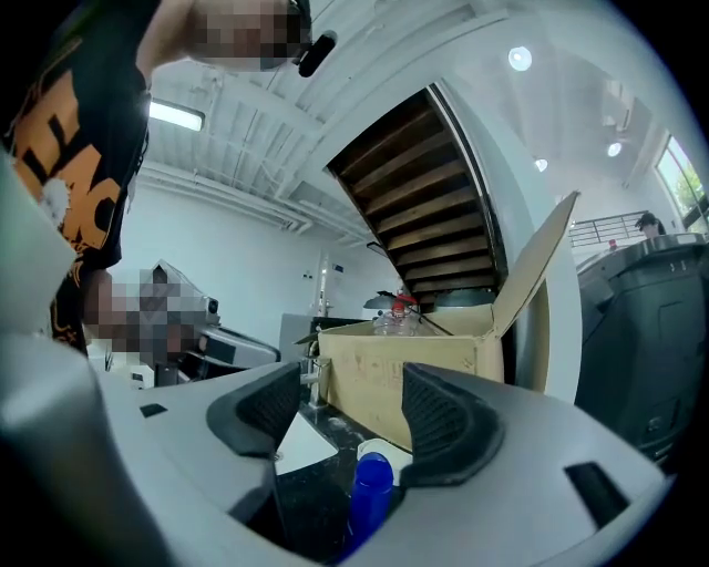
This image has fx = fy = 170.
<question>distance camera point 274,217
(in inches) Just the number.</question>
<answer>98.7</answer>
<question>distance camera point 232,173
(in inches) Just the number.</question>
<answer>69.6</answer>
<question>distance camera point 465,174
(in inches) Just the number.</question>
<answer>45.6</answer>
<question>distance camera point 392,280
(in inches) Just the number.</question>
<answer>141.2</answer>
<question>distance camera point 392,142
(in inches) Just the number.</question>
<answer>49.3</answer>
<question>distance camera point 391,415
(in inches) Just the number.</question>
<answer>12.4</answer>
